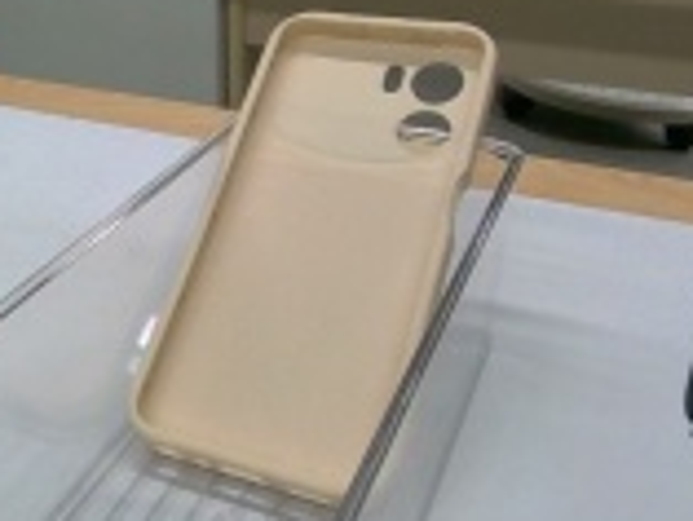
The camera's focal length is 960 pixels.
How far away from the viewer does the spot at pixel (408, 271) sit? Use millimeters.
304 mm from the camera.
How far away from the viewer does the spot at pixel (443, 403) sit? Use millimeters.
324 mm from the camera.
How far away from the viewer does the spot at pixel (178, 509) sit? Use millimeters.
271 mm from the camera.
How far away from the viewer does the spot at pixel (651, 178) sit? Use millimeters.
532 mm from the camera.
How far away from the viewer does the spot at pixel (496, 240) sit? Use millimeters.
423 mm from the camera.
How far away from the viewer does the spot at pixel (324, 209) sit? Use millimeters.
317 mm from the camera.
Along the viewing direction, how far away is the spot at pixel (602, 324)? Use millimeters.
I'd say 373 mm.
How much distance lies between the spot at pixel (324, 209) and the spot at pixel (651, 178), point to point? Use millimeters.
They're about 271 mm apart.
